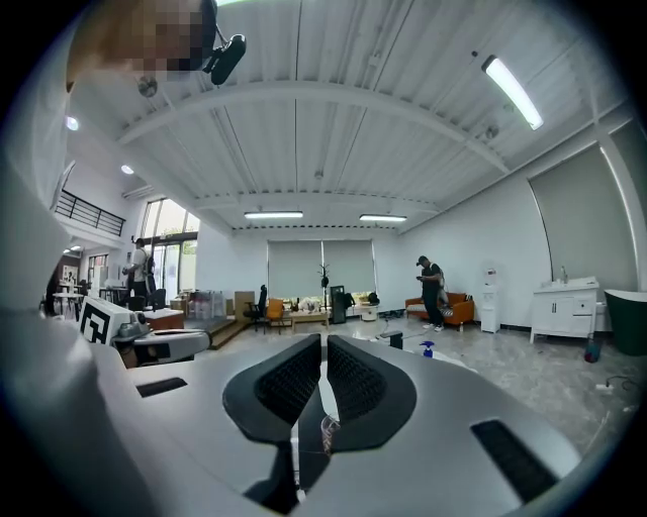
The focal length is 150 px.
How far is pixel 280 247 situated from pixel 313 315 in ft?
5.22

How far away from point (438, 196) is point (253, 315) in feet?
12.01

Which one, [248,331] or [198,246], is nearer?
[248,331]

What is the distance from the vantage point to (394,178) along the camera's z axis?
1631 mm

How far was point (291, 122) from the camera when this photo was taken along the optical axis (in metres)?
0.92

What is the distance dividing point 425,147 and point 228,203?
2344 mm

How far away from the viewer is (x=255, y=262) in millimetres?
2996

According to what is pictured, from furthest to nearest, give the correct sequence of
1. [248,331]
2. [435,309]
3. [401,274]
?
[401,274], [248,331], [435,309]

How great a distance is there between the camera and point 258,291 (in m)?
2.94

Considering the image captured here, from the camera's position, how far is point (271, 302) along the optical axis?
8.360 feet

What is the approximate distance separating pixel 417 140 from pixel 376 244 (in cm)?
251.1

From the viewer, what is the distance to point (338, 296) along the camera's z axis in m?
2.86

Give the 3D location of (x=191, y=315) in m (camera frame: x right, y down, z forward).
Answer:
(-2.479, 1.046, 2.236)

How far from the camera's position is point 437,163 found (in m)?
1.29

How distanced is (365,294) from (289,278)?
170.7cm

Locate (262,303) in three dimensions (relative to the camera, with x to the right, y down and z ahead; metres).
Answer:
(-1.120, 0.794, 2.609)

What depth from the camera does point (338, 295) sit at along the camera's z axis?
2869 millimetres

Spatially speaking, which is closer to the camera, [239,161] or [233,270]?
[239,161]

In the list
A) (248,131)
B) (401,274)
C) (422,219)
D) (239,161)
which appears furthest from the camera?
(401,274)

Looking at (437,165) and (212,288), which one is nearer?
(437,165)

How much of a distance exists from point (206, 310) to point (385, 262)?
382.1 cm

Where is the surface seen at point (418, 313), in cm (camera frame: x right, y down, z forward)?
(167.8, 96.0, 239.4)

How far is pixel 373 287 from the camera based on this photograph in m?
3.38
